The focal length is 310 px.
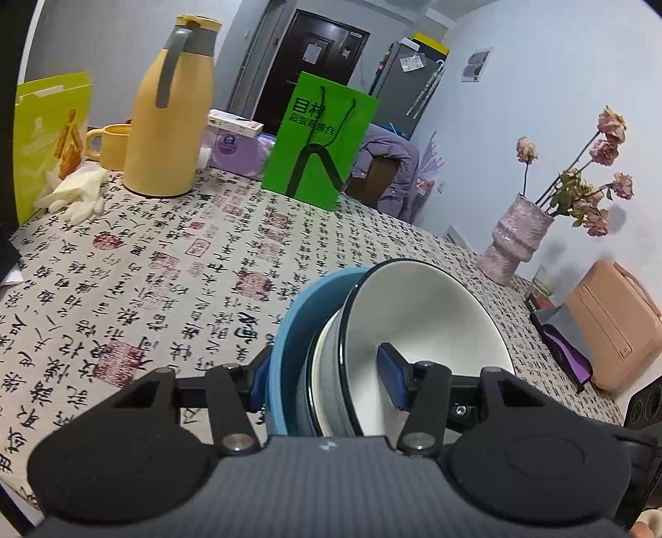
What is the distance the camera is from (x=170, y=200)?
484 millimetres

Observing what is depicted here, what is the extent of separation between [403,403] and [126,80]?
343.4cm

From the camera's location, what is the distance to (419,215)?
2283 mm

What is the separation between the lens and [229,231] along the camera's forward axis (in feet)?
1.57

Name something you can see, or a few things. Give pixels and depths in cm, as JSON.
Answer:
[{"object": "white bowl", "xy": [430, 314], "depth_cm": 16.7}, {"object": "worktop", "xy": [165, 269], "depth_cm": 35.1}]

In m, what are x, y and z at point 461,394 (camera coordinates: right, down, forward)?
(0.045, 0.041, 0.093)

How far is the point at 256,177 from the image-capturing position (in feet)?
2.26

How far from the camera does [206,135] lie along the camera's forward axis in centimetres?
61.3

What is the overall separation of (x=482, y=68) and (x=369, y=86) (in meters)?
2.83

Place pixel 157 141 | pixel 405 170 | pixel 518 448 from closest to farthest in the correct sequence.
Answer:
pixel 518 448
pixel 157 141
pixel 405 170

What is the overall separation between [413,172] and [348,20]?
411.6 centimetres

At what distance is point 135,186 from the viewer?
0.45 metres

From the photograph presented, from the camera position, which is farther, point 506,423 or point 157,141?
point 157,141

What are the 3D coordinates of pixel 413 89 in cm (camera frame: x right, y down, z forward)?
(87.3, -193.4, 271.8)

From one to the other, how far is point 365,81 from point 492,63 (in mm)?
2961

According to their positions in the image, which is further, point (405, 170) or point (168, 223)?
point (405, 170)

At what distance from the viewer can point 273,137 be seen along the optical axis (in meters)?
0.68

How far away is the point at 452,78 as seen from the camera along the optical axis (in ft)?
7.57
